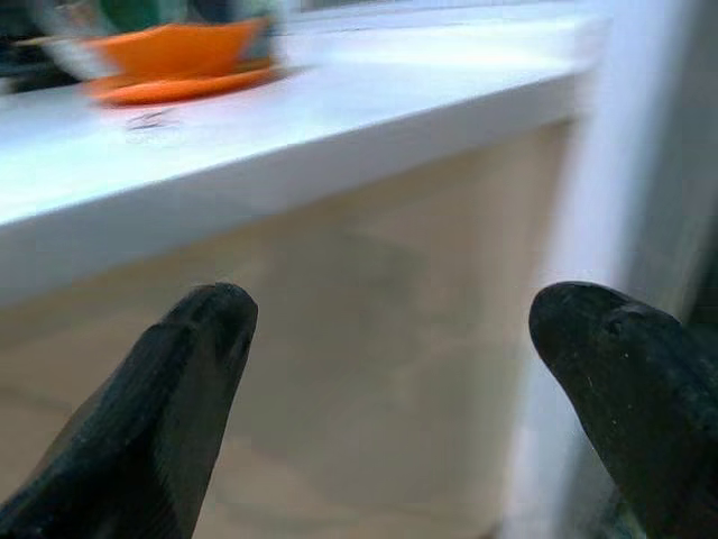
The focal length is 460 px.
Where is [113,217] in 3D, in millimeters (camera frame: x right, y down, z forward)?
(-112, -22, 207)

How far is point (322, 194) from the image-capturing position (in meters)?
0.262

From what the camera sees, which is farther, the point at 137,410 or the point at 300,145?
the point at 300,145

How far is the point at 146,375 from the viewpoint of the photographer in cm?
6.3

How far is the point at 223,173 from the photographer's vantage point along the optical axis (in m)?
0.225

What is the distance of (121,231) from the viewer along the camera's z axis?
0.692ft

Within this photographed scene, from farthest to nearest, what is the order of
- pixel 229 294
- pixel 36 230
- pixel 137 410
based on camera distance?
pixel 36 230
pixel 229 294
pixel 137 410

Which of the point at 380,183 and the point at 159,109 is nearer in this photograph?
the point at 380,183

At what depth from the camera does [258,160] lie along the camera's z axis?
23.2 centimetres

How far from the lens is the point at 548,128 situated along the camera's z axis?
0.353 metres

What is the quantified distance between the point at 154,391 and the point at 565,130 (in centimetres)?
38.1

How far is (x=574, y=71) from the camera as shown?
1.157 feet

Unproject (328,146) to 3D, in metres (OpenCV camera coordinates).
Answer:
(-0.018, -0.065, 0.250)

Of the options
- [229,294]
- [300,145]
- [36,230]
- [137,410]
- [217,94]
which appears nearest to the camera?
[137,410]

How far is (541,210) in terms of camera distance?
0.408m

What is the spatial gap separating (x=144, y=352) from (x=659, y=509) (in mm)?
81

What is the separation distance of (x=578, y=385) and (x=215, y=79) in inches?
17.37

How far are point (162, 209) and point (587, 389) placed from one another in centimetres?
19.6

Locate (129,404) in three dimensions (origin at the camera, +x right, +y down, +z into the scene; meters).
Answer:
(-0.030, 0.018, 0.059)

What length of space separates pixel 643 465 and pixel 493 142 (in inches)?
11.29

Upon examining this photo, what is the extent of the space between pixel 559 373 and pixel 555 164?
0.328 meters

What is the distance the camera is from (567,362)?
9.0 cm

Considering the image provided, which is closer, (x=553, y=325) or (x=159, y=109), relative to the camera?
(x=553, y=325)
